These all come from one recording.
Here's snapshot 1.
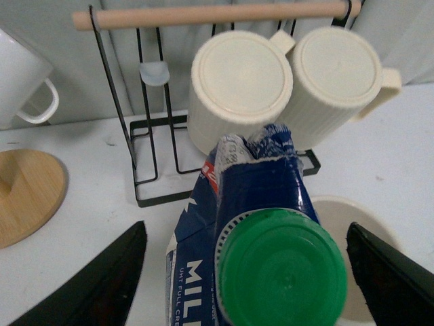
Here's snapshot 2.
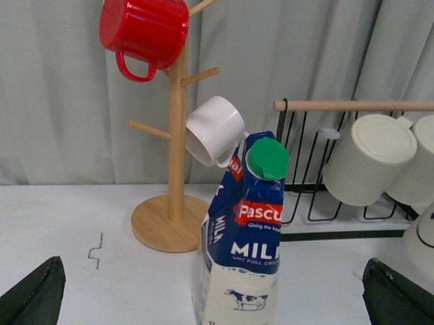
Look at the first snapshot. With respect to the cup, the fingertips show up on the left side of the frame.
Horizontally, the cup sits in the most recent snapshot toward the left.
